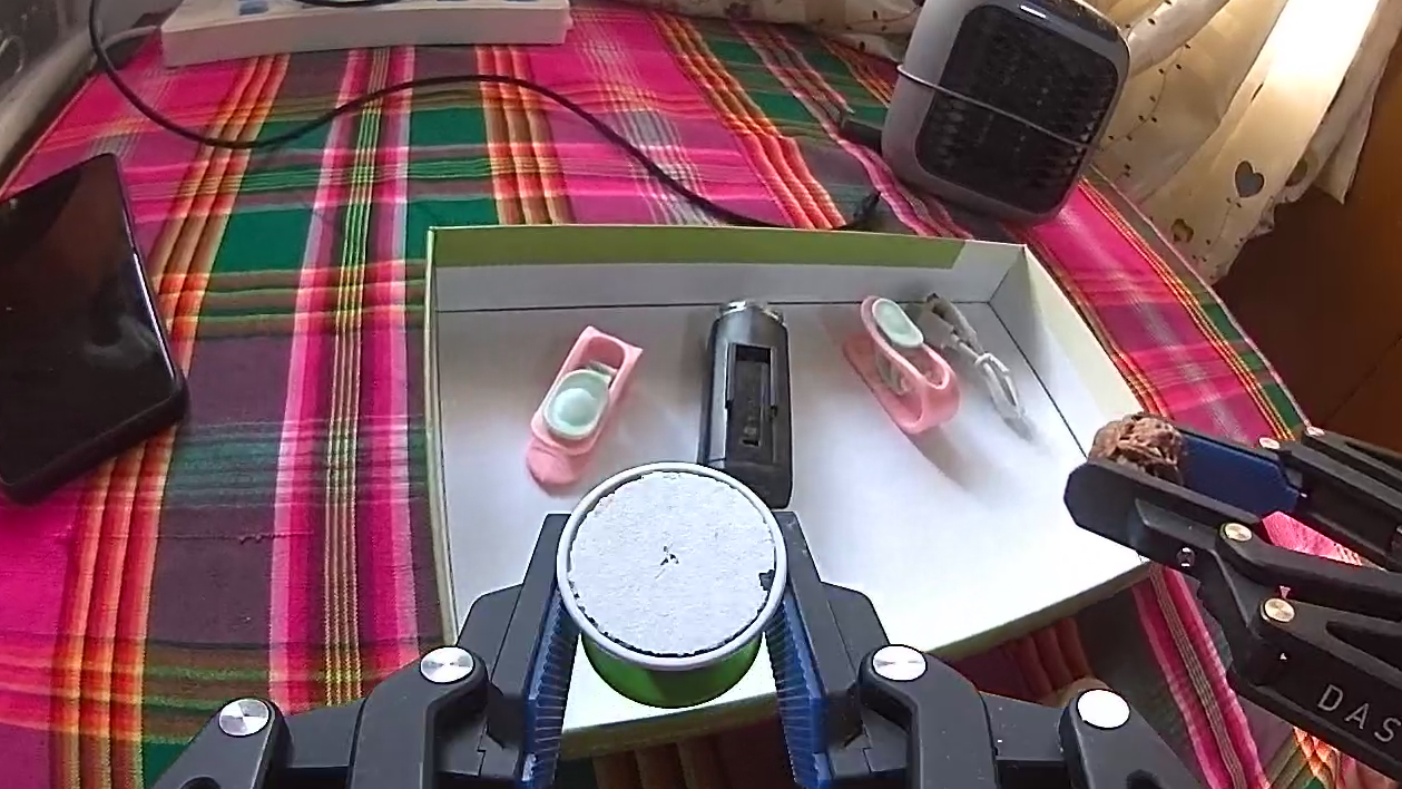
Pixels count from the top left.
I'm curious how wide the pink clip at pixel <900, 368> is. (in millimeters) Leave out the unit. 26
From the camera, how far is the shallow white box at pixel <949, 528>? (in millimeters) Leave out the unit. 204
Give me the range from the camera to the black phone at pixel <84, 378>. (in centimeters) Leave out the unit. 15.8
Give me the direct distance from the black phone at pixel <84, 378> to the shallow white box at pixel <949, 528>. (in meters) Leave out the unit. 0.282
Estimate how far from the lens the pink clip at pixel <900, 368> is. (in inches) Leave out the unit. 8.8
